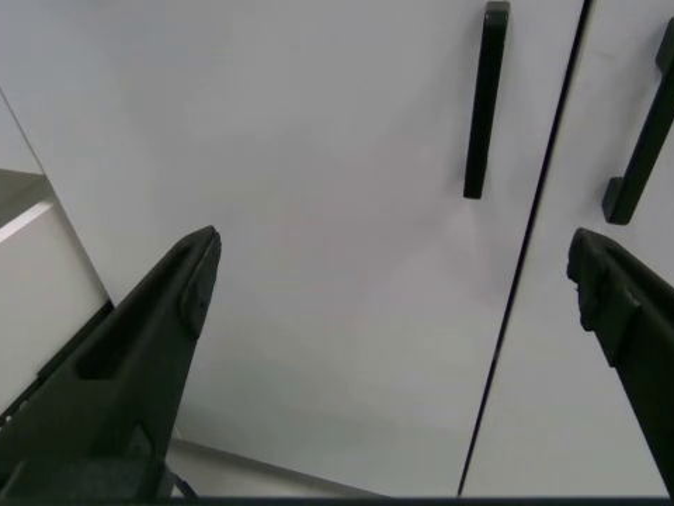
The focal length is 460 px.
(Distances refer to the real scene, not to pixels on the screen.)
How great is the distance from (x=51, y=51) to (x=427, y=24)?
0.24 metres

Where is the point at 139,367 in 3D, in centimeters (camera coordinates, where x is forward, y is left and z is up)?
(8.0, 3.4, -2.0)

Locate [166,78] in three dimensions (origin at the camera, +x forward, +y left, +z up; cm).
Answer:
(28.7, 10.5, 10.8)

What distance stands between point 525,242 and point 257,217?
187mm

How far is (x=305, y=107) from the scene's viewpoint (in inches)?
10.56

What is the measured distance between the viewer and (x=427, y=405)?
0.43m

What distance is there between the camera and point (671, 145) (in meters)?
0.22

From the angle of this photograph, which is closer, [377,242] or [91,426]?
[91,426]

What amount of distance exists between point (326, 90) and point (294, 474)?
544mm

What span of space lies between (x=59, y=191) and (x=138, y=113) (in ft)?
0.45

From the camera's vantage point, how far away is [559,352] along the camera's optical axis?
13.02 inches

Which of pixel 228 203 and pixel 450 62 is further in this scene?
pixel 228 203

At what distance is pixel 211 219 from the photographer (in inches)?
13.96

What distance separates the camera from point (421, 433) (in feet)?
1.51

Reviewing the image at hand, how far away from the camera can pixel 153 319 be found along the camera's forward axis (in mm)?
89

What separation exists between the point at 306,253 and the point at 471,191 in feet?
0.47

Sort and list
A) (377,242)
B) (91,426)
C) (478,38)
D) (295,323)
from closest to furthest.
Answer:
(91,426), (478,38), (377,242), (295,323)

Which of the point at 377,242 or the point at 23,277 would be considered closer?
the point at 377,242

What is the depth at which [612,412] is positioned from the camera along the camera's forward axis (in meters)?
0.36

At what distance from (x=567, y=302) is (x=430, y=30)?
0.648ft

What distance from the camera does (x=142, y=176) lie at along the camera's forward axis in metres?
0.35

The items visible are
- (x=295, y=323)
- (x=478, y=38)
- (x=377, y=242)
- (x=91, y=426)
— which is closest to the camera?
(x=91, y=426)

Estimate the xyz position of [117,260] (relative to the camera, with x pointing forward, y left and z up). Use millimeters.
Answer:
(433, 203, -7)
